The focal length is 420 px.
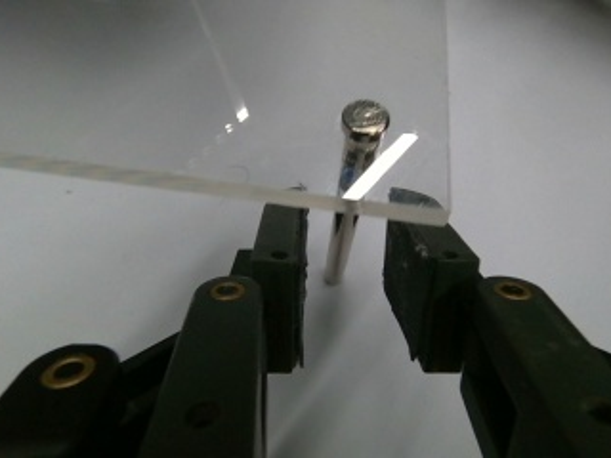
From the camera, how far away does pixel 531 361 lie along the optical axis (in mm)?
51

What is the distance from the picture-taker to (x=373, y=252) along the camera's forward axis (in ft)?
0.453

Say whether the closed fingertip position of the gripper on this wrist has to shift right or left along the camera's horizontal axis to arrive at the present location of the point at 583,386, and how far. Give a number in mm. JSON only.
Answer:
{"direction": "right", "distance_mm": 19}

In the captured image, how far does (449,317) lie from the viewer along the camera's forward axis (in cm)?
7.1

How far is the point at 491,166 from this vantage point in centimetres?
16.8

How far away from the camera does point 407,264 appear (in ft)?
0.267

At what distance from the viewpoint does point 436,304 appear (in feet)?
0.232

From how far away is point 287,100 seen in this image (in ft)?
0.537

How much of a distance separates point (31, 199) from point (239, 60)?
0.092m

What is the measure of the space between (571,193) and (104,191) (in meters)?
0.179

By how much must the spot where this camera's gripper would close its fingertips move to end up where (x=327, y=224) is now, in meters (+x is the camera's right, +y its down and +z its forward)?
(-0.006, -0.004, 0.029)

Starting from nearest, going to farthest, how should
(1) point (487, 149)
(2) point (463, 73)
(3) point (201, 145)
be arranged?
(3) point (201, 145) → (1) point (487, 149) → (2) point (463, 73)

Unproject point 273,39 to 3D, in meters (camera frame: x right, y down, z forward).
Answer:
(-0.013, -0.082, 0.179)

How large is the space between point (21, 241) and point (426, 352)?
11.3 centimetres

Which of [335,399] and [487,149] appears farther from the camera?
[487,149]

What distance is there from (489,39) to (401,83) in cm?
7.0

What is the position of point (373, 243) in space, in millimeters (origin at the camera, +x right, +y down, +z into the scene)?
(23, 5, 140)

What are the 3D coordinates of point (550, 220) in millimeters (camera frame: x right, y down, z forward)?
(98, -3, 161)

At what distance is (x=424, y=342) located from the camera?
7.3cm

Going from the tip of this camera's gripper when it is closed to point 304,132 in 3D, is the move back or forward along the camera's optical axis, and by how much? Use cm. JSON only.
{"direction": "forward", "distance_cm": 4.6}

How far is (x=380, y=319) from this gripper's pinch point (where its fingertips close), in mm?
32

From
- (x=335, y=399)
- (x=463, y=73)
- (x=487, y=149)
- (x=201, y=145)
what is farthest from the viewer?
(x=463, y=73)

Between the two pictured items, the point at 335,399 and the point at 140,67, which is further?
the point at 140,67

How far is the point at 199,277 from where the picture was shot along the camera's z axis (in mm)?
123

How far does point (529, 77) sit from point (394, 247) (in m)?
0.166

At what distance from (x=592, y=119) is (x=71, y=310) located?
232 millimetres

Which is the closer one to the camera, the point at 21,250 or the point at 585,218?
the point at 21,250
